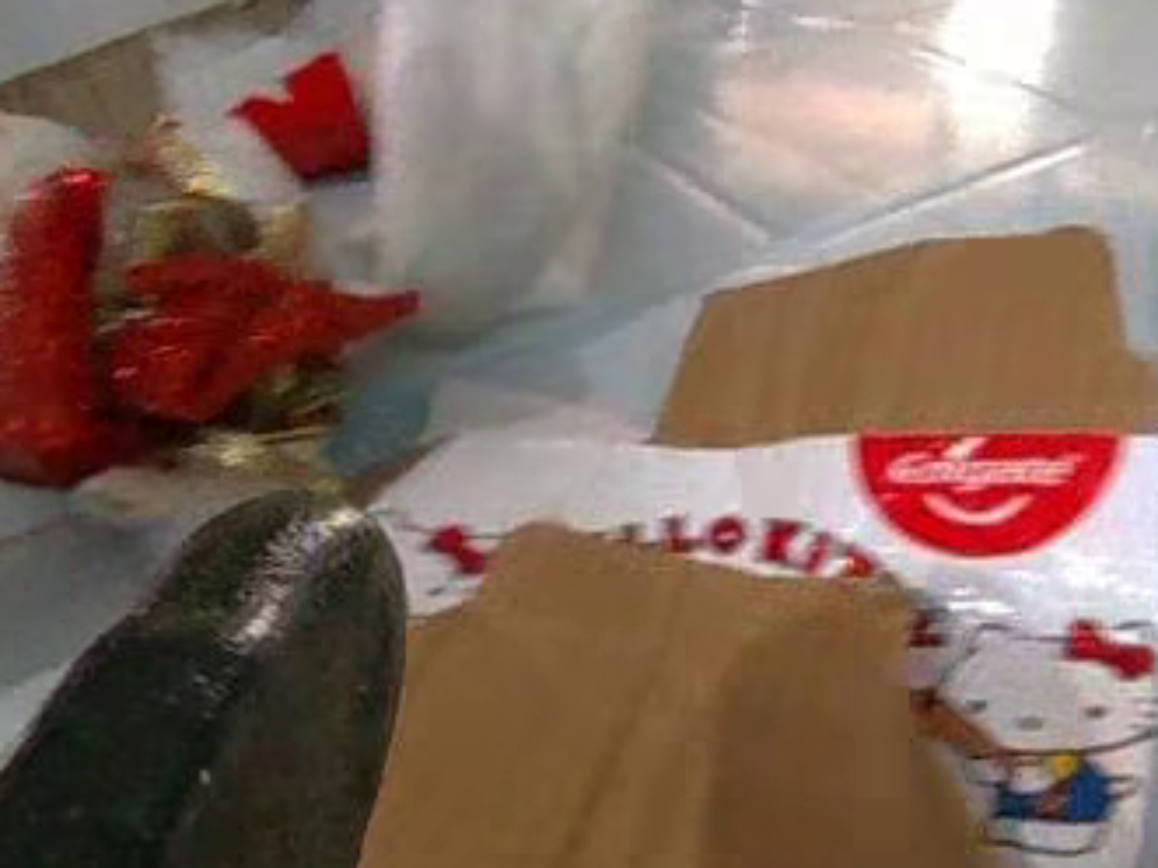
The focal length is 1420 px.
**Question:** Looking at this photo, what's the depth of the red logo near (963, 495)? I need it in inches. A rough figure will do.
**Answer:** approximately 7 in

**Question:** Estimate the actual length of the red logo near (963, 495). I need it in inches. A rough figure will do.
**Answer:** approximately 1 in

